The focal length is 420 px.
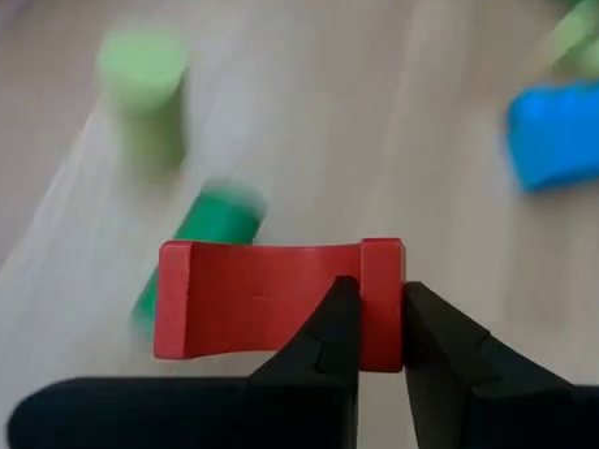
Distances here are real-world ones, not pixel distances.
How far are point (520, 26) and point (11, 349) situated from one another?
0.372 m

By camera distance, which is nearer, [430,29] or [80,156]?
[80,156]

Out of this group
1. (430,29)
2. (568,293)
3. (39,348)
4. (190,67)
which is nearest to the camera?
(39,348)

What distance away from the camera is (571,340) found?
0.241m

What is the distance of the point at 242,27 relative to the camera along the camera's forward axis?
0.783 ft

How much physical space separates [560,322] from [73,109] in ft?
0.944

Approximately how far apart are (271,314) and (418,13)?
0.258 meters

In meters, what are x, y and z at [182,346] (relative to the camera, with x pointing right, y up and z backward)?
(-0.025, -0.027, -0.094)

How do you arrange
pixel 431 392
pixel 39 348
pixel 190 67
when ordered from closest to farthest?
pixel 431 392, pixel 39 348, pixel 190 67

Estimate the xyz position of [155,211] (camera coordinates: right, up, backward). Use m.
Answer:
(-0.065, 0.006, -0.198)

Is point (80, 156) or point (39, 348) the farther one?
point (80, 156)

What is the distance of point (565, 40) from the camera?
0.301 m

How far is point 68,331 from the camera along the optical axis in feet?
0.575

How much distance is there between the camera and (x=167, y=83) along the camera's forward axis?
150 millimetres

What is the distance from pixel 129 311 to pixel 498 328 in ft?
0.627

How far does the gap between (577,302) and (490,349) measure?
23.6 centimetres

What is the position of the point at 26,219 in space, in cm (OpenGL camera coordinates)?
(-11.3, 0.2, -18.3)

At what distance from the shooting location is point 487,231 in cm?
24.7

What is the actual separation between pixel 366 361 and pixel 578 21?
1.092 ft

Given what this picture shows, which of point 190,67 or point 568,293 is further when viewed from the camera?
point 568,293

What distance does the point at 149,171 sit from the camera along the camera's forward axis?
0.663ft

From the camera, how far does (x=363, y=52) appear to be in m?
0.258

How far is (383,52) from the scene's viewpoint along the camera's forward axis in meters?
0.263
